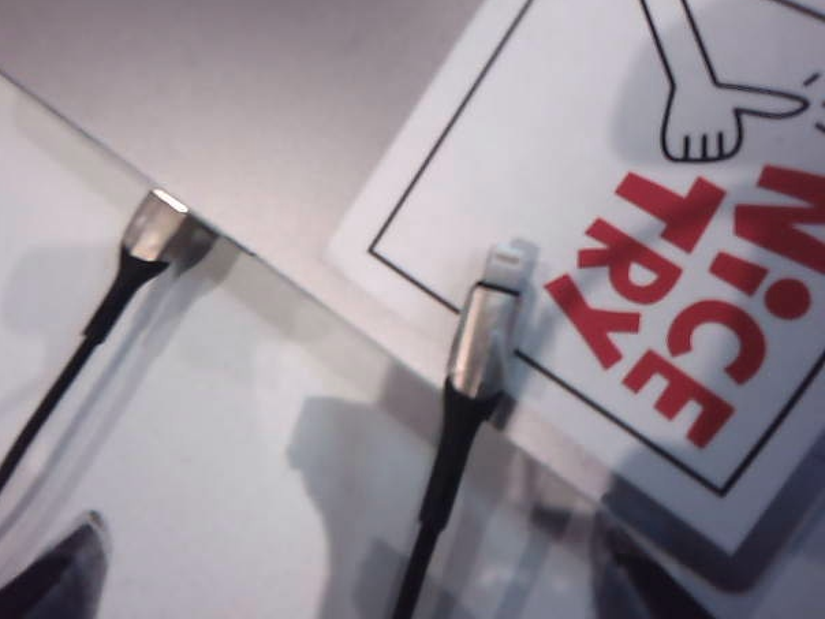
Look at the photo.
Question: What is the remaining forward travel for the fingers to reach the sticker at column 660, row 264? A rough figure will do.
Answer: 3 cm

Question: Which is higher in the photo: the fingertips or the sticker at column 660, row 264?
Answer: the sticker at column 660, row 264

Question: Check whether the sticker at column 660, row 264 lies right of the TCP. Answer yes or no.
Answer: yes

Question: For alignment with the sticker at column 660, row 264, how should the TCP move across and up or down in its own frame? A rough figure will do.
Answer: right 5 cm and up 3 cm

